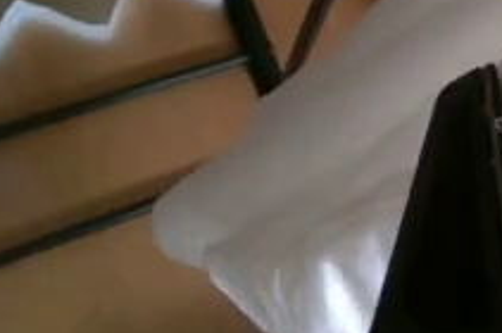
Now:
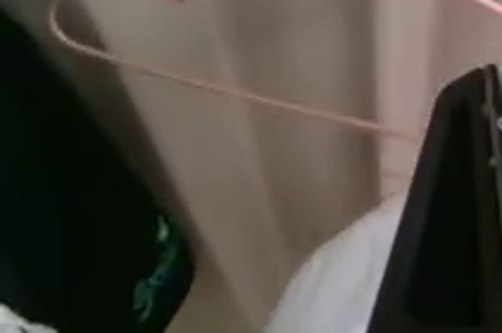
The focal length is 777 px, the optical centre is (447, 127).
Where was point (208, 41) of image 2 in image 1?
out of view
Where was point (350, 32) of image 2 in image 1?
out of view
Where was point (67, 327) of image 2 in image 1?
out of view
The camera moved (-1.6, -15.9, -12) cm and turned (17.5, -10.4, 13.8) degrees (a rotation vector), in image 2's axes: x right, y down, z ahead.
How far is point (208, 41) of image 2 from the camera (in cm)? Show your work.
Match in image 1: out of view, so can't triangulate
Estimated depth ~ 63.2 cm
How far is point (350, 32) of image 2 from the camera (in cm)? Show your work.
Match in image 1: out of view, so can't triangulate
Estimated depth ~ 68.9 cm
